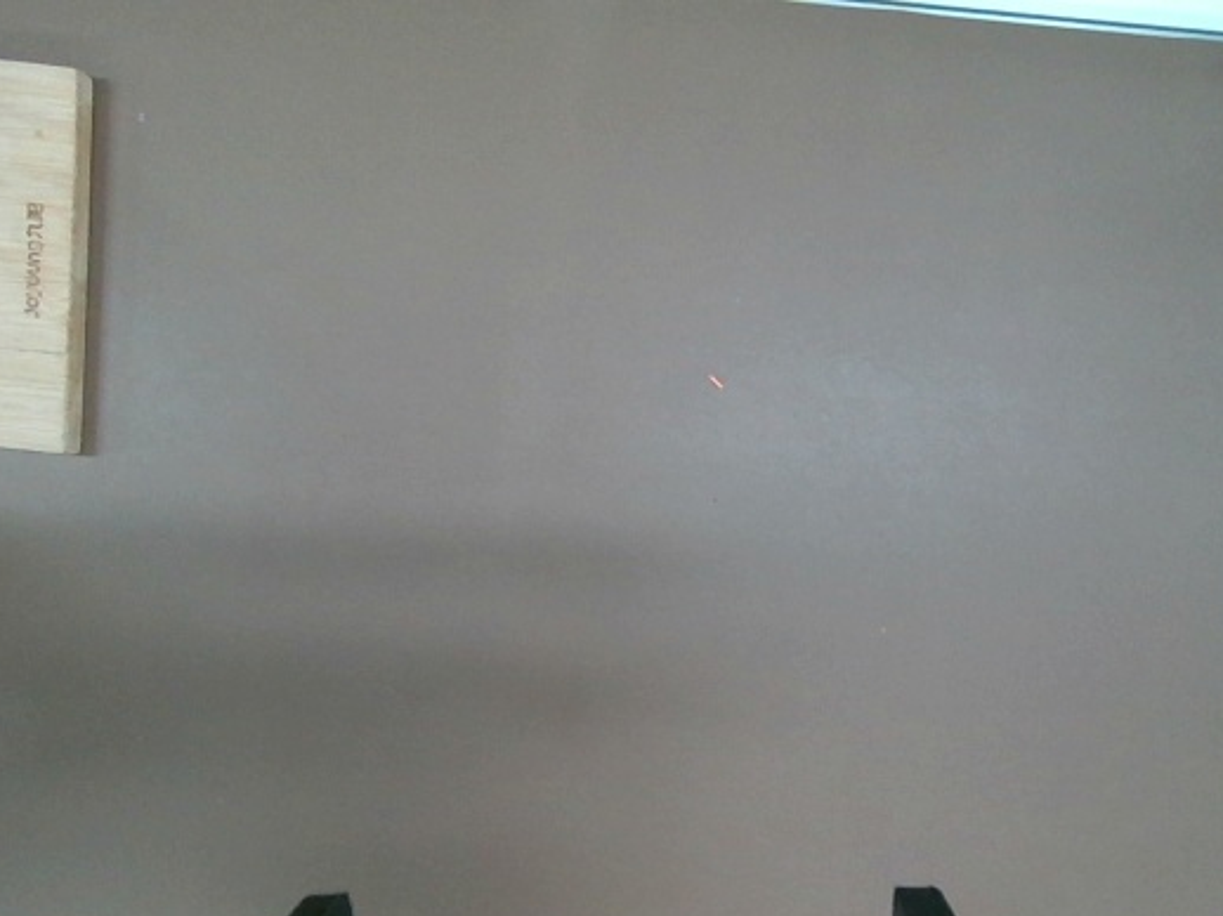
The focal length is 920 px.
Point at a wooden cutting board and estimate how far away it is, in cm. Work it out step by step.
Pixel: (8, 258)
Endpoints: (9, 62), (9, 447)
Span in the image = 447 - 62 = 385 px
True span ~ 23.6 cm
Distance = focal length * true span / span in the image = 920 * 23.6 / 385 = 56.4 cm
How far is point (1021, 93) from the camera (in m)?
0.56
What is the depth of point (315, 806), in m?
0.61
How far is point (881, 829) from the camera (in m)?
0.61
